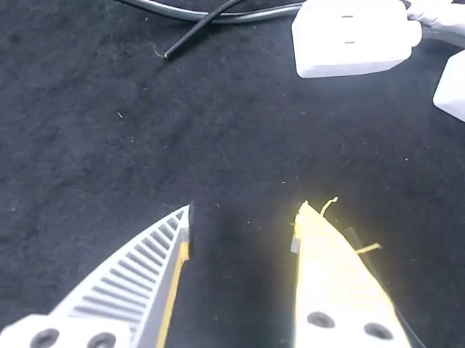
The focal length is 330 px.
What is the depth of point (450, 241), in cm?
16.5
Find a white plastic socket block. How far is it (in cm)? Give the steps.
Location: (343, 38)
Opposite edges: (293, 38), (421, 38)
Size in the image = 421 - 293 = 128 px
Real size: about 5.9 cm
Depth = focal length * real size / size in the image = 330 * 5.9 / 128 = 15.2 cm
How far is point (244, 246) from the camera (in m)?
0.15
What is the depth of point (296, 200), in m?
0.16
